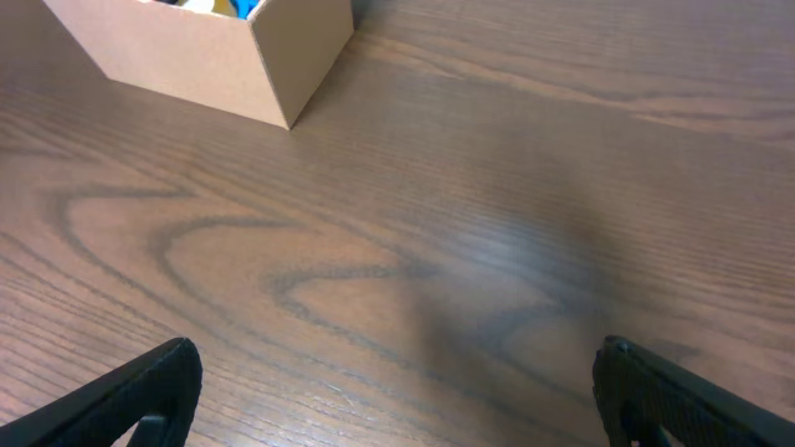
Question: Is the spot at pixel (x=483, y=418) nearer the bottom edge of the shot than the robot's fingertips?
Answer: Yes.

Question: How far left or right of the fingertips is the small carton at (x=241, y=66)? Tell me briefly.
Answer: Probably 10.9 centimeters to the left.

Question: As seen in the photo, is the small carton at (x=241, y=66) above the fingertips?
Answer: Yes.

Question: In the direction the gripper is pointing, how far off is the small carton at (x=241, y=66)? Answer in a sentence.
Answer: I'd say 23.1 centimeters.

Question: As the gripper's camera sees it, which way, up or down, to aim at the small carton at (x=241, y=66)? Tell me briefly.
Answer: Up.

